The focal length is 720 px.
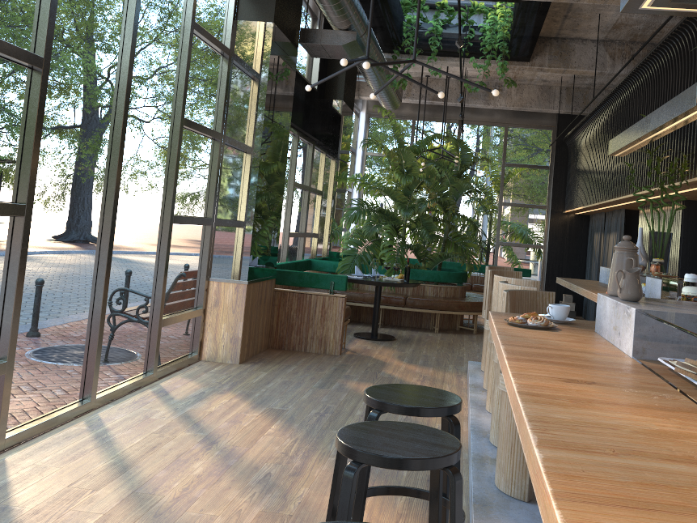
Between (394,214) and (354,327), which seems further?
(394,214)

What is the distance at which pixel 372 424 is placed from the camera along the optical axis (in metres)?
2.56

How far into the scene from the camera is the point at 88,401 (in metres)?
5.05

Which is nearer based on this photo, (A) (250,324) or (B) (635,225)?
(A) (250,324)

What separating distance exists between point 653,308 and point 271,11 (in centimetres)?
552

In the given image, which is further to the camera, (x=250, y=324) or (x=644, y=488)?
(x=250, y=324)

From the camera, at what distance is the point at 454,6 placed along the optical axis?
1054cm

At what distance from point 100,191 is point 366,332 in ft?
17.0

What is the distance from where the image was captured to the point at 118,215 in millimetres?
5203

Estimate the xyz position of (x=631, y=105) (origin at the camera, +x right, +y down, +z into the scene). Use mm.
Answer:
(3576, -1953, 8711)

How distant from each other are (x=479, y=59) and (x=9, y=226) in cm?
794

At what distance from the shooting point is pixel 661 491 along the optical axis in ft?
3.26

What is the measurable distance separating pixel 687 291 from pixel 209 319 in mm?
4551

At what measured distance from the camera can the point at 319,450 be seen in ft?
14.9

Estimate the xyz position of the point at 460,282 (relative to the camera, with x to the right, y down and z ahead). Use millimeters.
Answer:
(1677, 318, 10732)

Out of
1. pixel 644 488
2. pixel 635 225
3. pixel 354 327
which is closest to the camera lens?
pixel 644 488

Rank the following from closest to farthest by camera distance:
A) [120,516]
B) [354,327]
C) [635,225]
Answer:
[120,516] → [354,327] → [635,225]

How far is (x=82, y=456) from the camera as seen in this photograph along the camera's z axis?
13.7ft

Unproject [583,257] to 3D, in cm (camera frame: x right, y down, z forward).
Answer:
(469, -6, 1413)

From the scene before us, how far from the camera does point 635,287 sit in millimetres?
2452

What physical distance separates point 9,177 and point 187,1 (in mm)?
2598

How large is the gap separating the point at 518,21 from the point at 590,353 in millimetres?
7069

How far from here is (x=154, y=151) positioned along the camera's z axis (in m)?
5.64
